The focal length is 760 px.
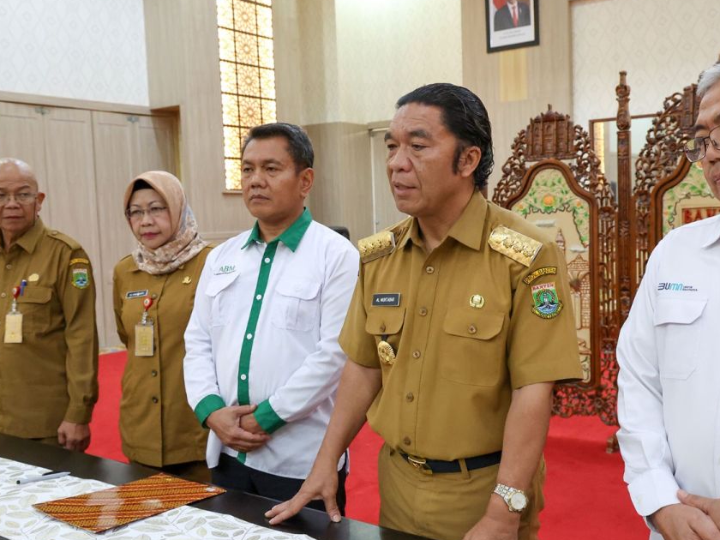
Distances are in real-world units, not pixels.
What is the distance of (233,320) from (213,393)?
0.72ft

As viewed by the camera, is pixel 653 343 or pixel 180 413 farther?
pixel 180 413

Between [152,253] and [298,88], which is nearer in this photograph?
[152,253]

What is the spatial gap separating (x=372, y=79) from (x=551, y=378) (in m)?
8.95

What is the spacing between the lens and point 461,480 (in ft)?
5.04

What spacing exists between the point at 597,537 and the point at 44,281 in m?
2.41

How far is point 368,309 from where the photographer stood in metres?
1.74

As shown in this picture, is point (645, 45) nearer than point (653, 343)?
No

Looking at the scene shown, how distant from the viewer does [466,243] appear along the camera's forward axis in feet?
5.17

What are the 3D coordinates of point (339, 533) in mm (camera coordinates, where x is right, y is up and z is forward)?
(-38, -504, 1437)

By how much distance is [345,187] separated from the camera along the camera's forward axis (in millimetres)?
9966

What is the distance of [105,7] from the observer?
817 cm

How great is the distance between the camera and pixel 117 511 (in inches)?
61.9

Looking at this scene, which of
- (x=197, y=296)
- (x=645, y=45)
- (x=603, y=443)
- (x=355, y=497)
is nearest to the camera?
(x=197, y=296)

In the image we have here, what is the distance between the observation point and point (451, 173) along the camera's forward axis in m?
1.58

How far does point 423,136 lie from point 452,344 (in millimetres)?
433

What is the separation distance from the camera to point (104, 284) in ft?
27.2

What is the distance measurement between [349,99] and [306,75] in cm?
68

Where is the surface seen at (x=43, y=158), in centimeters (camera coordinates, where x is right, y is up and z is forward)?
(-314, 111, 774)

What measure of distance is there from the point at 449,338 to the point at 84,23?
7.57 metres

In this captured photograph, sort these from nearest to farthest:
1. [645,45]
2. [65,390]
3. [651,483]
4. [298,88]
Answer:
1. [651,483]
2. [65,390]
3. [645,45]
4. [298,88]

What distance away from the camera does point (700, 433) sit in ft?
4.45

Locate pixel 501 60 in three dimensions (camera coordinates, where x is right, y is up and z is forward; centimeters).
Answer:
(147, 219, 787)
